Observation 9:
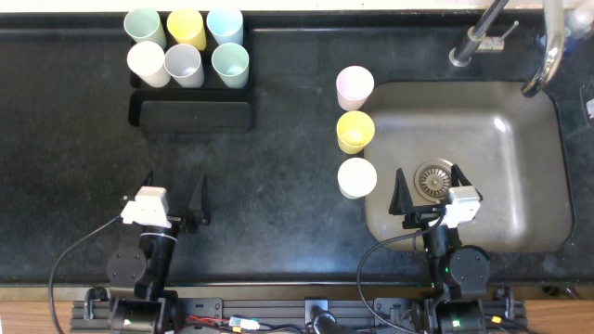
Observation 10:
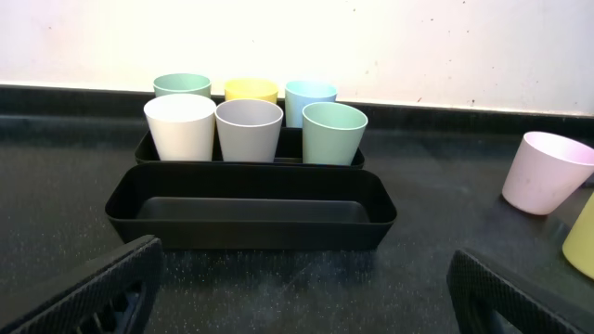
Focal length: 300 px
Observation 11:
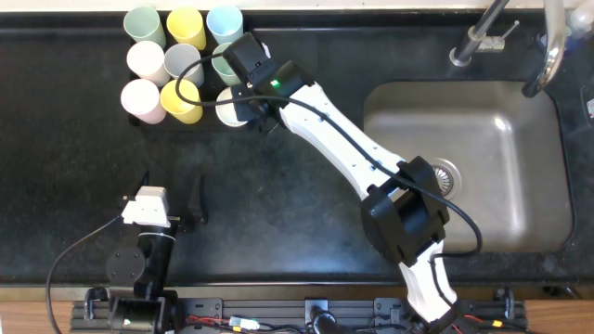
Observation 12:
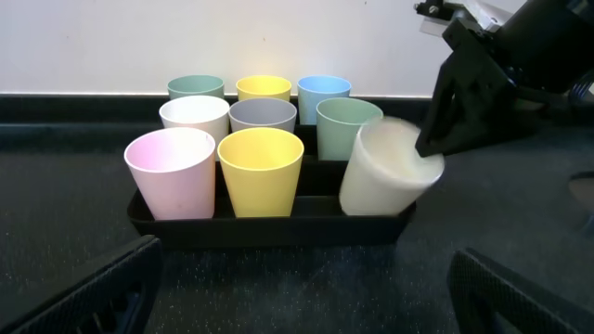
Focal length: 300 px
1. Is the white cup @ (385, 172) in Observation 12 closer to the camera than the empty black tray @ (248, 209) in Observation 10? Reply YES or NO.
YES
